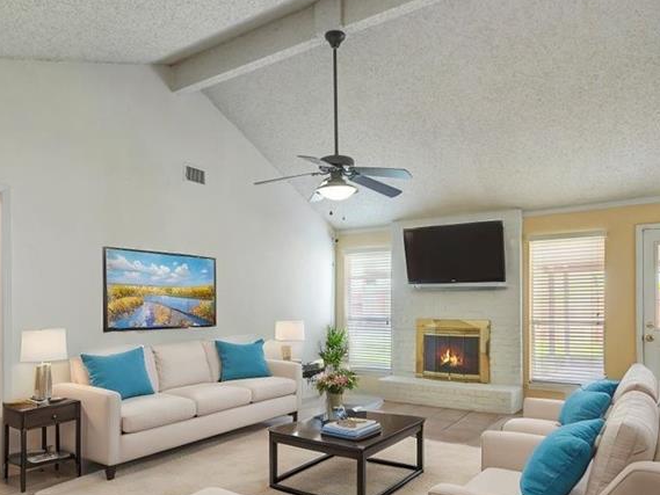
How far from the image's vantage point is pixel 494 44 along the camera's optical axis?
464 centimetres

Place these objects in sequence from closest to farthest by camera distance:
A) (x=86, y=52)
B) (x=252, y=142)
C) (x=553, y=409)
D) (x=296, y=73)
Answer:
(x=553, y=409)
(x=86, y=52)
(x=296, y=73)
(x=252, y=142)

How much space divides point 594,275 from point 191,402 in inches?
192

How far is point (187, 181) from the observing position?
5.86 m

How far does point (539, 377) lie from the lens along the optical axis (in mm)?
6551

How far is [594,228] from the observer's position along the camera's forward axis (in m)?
6.39

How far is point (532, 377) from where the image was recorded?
659 centimetres

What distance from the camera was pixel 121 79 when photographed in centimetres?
525

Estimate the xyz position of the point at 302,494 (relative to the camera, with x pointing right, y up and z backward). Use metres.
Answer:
(-0.19, -1.66, -3.39)

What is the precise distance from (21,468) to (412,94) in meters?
4.60

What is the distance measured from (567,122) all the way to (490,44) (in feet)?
3.98

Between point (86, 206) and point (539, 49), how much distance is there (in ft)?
13.6

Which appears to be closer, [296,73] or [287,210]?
[296,73]

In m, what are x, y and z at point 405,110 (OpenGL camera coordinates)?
(0.77, 1.37, -5.58)

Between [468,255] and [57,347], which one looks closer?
[57,347]

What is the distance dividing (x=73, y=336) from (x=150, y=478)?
1.54m

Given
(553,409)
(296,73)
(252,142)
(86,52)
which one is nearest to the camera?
(553,409)

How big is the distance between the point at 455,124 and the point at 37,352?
4392mm

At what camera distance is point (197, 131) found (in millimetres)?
6059

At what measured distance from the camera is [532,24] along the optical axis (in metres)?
4.40

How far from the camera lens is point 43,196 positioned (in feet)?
14.8

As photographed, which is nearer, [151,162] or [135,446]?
[135,446]

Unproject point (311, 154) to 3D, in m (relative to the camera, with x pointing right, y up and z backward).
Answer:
(-0.23, 1.09, -6.56)
